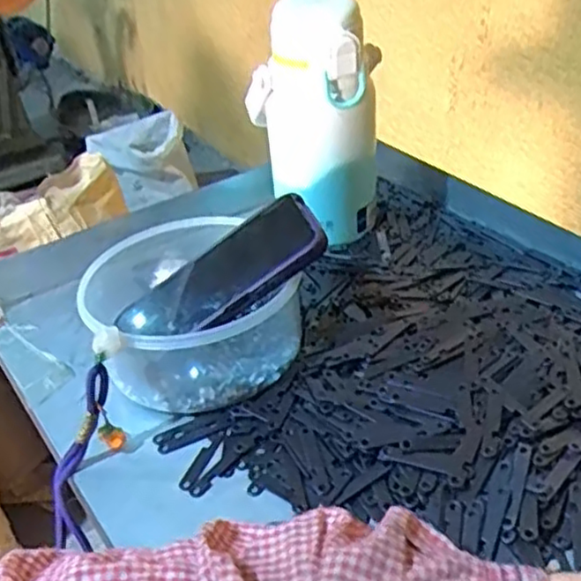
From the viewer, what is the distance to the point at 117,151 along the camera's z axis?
2182 millimetres

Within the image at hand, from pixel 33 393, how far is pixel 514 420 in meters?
0.327

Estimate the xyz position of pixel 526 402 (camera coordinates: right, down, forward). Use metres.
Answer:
(0.141, 0.067, 0.421)

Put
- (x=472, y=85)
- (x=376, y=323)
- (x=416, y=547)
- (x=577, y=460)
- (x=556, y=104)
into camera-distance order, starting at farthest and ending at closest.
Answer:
(x=472, y=85) > (x=556, y=104) > (x=376, y=323) > (x=577, y=460) > (x=416, y=547)

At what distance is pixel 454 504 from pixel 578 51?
3.838ft

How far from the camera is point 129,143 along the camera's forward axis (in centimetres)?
218.7

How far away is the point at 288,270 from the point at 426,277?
15.7 centimetres

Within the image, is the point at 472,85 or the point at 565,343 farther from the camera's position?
the point at 472,85

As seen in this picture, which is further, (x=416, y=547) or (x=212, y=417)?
(x=212, y=417)

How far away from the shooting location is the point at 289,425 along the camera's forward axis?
441 millimetres

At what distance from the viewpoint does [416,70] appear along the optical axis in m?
1.682

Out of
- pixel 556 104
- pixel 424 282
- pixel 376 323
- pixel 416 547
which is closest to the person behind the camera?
pixel 416 547

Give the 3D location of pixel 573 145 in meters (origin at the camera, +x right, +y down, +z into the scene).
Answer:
(0.559, -0.285, 1.400)

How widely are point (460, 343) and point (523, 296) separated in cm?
9.2

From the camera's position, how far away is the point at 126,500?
42.2cm

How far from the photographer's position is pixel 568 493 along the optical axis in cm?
37.8

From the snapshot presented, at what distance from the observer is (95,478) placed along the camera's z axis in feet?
1.437

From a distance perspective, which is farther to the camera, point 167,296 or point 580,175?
point 580,175

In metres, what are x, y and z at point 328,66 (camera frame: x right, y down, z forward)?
(0.028, -0.166, 0.531)

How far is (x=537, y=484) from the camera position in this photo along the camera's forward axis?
1.236 ft

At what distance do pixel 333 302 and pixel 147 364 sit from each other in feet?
0.508

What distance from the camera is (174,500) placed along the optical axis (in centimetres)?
41.1

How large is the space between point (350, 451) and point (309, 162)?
0.892 ft
